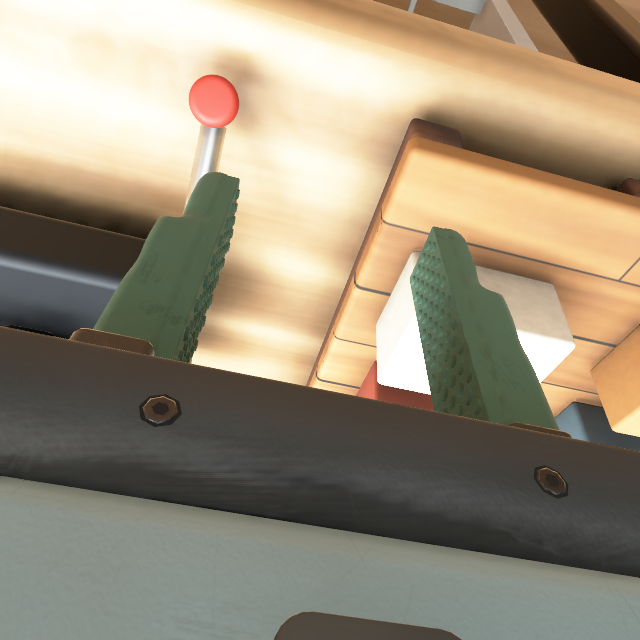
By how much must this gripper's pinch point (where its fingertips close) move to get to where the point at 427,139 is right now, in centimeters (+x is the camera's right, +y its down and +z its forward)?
(4.5, -5.5, 7.8)

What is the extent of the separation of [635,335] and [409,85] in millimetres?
186

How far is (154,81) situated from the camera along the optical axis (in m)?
0.245

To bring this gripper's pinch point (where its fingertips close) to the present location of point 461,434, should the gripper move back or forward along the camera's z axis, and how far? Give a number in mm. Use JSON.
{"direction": "back", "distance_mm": 82}

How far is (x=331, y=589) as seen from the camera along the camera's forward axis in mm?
48

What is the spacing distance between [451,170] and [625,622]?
0.653 ft

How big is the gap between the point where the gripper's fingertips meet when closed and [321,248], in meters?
0.164

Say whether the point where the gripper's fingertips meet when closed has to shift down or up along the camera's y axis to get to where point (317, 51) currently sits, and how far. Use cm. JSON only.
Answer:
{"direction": "up", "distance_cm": 9.6}

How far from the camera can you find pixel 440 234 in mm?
144

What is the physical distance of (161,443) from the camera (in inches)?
2.21

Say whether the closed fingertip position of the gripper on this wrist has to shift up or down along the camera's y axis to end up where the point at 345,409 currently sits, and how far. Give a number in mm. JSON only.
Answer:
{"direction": "down", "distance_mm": 38}

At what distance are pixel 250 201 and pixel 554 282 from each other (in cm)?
17.3

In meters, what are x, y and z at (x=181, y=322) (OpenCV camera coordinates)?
(-0.025, 0.000, 0.091)

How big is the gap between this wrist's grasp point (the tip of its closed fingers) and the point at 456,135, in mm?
123

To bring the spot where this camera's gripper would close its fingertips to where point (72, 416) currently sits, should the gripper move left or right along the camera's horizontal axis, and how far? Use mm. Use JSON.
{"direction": "left", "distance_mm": 30}

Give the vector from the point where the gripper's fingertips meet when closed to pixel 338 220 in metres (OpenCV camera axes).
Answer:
(0.008, -0.032, 0.147)

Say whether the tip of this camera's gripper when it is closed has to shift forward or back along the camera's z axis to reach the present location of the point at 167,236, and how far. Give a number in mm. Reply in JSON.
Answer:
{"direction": "back", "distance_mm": 42}

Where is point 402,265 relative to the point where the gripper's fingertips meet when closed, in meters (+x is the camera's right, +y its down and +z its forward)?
(0.040, -0.002, 0.115)

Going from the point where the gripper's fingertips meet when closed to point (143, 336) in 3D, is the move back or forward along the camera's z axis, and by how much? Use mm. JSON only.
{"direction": "back", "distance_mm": 66}

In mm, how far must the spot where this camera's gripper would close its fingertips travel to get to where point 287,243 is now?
164
